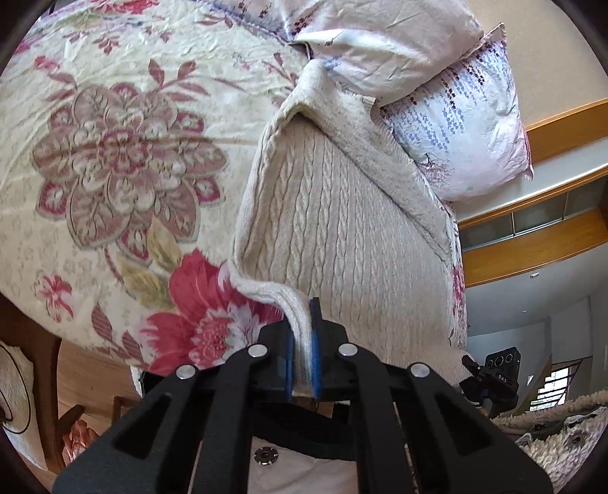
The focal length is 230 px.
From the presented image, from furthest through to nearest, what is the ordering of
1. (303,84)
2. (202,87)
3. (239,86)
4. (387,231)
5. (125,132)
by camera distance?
(387,231) > (303,84) > (239,86) > (202,87) > (125,132)

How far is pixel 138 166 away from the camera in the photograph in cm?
11.8

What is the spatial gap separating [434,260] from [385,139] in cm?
26.6

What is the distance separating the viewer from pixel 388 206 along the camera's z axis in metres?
0.326

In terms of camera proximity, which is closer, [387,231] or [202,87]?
[202,87]

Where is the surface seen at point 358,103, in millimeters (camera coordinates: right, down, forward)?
(87, -224, 305)

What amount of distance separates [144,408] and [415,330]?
33.3 cm

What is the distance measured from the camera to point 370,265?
0.811ft

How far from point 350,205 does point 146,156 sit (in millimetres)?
203

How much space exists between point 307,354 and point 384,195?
294 millimetres

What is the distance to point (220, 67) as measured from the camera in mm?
184

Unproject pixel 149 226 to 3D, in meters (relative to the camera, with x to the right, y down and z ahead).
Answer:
(-0.092, -0.013, 0.119)

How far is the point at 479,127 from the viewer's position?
364 mm

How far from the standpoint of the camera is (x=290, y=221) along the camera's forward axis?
0.185m

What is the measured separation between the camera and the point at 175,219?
13.2 centimetres

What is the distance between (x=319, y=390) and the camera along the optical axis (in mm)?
66

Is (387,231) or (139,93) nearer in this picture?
(139,93)
